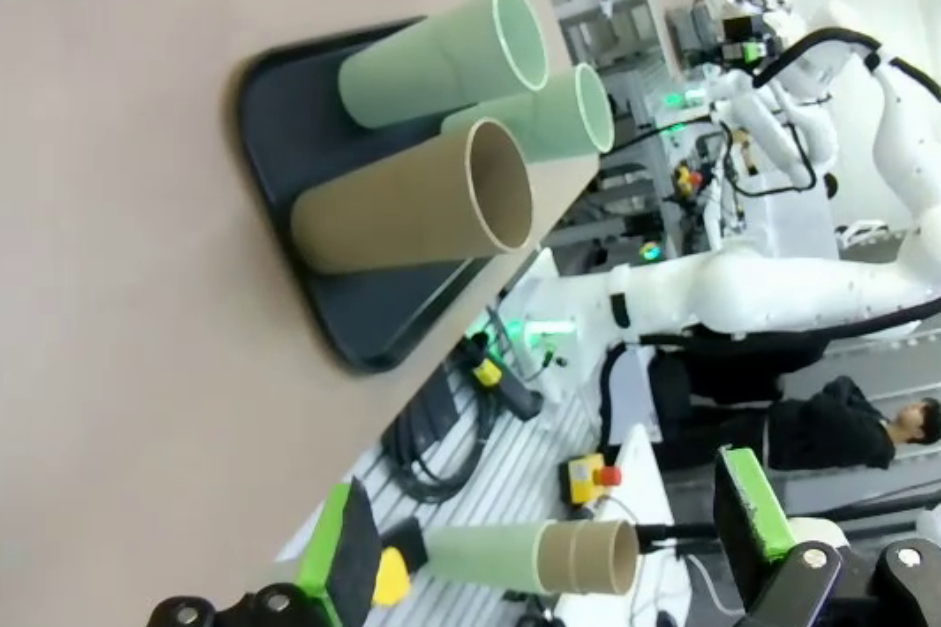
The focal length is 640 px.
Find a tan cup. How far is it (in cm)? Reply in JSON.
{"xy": [447, 198], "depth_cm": 35.6}
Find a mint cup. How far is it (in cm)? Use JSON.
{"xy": [479, 52], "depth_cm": 42.2}
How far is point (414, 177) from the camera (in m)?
0.366
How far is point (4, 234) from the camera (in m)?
0.239
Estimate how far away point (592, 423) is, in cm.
119.3
